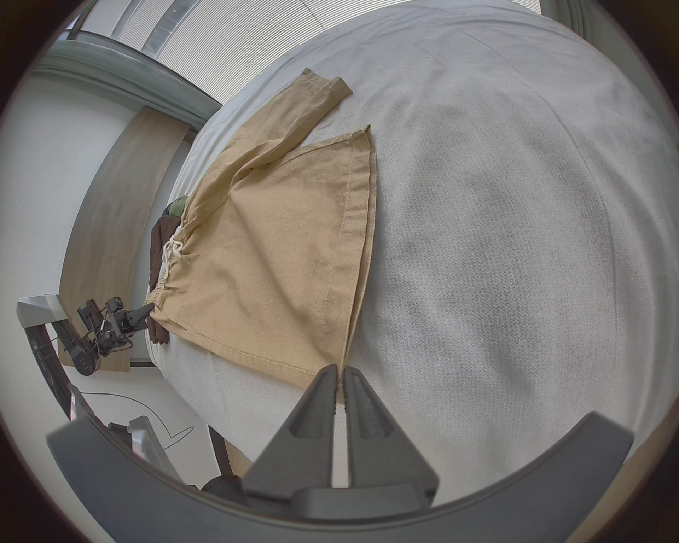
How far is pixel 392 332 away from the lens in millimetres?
124

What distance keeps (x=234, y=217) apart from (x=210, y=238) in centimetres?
7.5

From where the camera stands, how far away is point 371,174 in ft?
0.499

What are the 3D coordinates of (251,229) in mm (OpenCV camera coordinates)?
(-102, -50, 199)

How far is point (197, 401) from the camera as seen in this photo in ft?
0.848

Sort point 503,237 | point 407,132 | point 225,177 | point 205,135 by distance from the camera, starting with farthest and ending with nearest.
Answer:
point 205,135 > point 225,177 > point 407,132 > point 503,237

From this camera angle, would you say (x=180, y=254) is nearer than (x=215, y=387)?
No

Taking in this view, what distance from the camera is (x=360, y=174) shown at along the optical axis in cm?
15.6

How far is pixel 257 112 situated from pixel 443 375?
53.5 cm

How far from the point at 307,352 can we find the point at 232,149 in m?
0.374

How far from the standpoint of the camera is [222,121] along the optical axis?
0.553 metres

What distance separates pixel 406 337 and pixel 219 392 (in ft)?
0.941

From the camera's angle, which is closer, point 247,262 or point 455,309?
point 455,309

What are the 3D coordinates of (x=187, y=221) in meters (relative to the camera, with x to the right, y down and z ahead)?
(-0.303, -0.102, 0.295)

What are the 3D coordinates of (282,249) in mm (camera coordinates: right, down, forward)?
(-56, -23, 175)

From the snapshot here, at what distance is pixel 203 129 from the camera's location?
2.610ft

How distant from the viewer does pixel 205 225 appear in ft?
0.953

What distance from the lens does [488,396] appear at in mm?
82

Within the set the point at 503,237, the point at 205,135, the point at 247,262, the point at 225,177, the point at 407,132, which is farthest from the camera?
the point at 205,135

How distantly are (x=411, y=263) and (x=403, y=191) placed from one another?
5.9 centimetres

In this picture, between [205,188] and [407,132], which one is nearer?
[407,132]

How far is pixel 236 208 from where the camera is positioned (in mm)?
242

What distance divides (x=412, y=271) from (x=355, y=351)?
74mm
